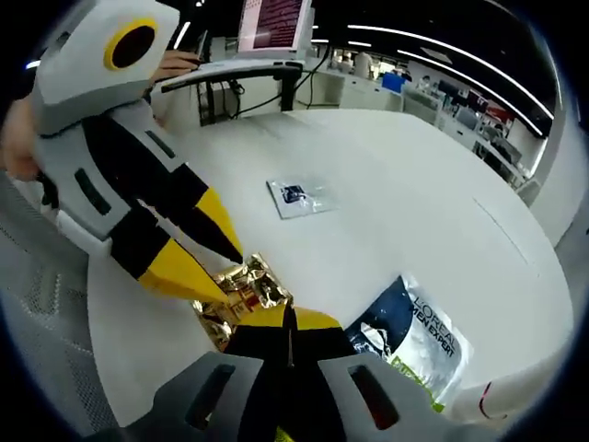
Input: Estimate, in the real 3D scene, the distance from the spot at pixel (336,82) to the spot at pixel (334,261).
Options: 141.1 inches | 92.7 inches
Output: 141.1 inches
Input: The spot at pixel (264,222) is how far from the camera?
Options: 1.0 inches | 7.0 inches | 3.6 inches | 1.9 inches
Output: 7.0 inches
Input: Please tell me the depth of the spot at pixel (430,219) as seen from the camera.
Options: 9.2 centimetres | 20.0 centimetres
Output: 20.0 centimetres
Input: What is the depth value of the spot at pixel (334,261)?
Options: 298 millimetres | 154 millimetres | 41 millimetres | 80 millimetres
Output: 154 millimetres
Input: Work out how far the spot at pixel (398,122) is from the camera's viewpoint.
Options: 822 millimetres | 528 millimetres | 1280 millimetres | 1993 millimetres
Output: 528 millimetres
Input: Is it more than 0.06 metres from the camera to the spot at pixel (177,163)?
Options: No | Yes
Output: Yes
